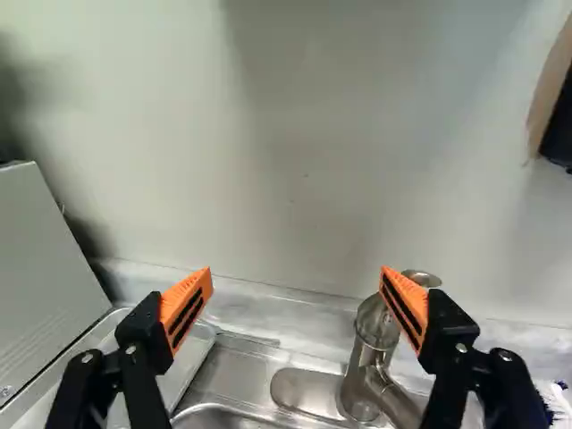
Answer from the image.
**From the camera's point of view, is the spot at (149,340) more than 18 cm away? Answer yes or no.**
No.

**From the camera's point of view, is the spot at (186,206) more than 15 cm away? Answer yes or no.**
Yes.

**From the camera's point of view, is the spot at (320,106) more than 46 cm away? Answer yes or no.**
No.

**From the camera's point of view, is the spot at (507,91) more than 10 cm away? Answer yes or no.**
Yes.

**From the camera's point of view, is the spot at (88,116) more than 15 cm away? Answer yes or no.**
Yes.

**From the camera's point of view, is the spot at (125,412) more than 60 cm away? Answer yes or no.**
No.

